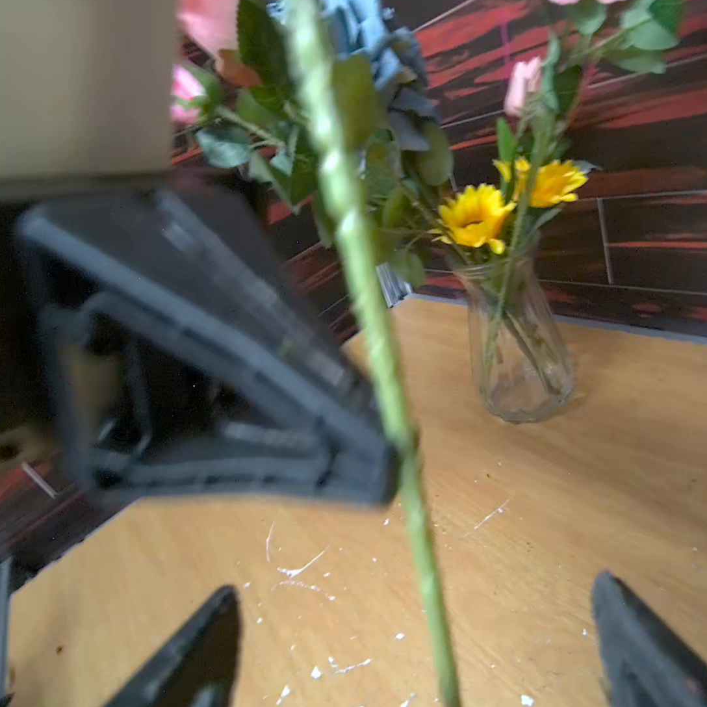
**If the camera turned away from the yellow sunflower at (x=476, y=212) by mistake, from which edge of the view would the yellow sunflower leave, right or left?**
Right

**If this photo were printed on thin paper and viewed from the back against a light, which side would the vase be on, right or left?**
Left

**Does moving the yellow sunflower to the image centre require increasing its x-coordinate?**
No

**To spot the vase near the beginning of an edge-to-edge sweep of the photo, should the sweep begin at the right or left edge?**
Right

